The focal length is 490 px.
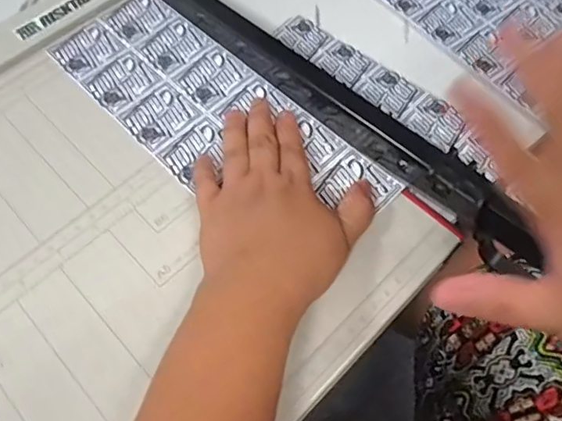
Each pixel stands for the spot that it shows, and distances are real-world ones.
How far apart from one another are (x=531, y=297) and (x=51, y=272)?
249 millimetres

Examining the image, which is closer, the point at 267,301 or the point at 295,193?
the point at 267,301

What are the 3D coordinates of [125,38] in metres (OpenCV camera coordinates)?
(-0.117, -0.129, 0.370)

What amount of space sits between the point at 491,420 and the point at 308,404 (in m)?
0.196

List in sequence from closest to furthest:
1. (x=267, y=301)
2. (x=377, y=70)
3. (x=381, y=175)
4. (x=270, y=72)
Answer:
1. (x=267, y=301)
2. (x=381, y=175)
3. (x=270, y=72)
4. (x=377, y=70)

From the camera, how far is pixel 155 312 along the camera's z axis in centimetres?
27.6

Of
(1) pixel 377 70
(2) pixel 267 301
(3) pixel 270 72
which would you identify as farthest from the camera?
(1) pixel 377 70

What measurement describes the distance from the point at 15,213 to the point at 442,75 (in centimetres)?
31.7

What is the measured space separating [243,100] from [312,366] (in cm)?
18.4

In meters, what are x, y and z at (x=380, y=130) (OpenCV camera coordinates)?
(0.059, -0.048, 0.295)

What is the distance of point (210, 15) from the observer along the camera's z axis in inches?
13.95

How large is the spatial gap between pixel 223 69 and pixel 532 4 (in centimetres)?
26.7

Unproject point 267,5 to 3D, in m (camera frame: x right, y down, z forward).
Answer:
(-0.012, -0.181, 0.433)

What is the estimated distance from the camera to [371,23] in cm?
42.0

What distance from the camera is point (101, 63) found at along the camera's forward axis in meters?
0.359

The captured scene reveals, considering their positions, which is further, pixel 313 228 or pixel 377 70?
pixel 377 70

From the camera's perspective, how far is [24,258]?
291mm

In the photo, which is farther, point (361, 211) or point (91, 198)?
point (91, 198)

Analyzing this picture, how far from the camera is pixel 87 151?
0.326 meters

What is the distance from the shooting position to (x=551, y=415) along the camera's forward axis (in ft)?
1.152

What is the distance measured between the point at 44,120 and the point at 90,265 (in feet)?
0.383

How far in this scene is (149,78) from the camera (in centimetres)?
35.2

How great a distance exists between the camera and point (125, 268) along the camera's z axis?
0.945 ft
